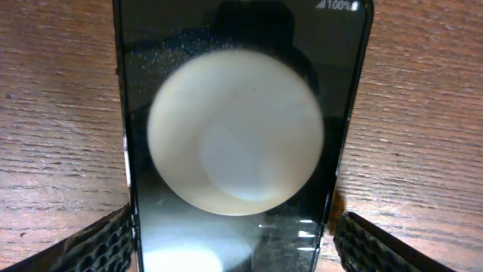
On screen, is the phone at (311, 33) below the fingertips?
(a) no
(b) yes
(a)
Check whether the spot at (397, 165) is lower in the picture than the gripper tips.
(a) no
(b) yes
(a)
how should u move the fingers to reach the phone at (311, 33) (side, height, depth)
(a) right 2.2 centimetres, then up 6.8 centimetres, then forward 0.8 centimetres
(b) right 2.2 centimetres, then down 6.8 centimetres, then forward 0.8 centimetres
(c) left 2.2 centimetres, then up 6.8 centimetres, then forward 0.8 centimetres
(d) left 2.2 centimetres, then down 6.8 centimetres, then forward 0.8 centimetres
(a)
